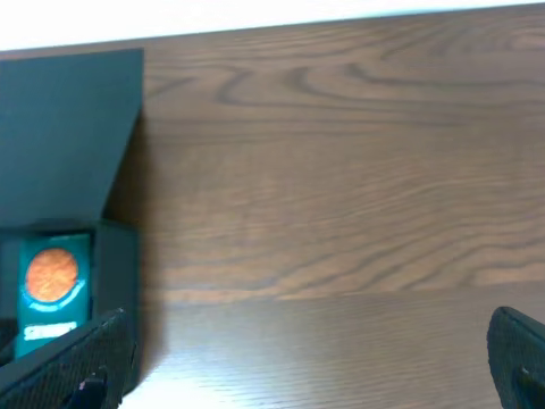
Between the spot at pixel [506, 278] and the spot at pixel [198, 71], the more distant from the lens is the spot at pixel [198, 71].
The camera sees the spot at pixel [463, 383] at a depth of 37.8 cm.
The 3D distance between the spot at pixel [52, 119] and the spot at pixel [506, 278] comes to 57.9 cm.
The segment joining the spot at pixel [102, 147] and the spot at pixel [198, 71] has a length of 15.3 cm.
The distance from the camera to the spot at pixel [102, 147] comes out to 44.1 cm.
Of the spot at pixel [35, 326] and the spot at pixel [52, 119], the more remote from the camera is the spot at pixel [52, 119].
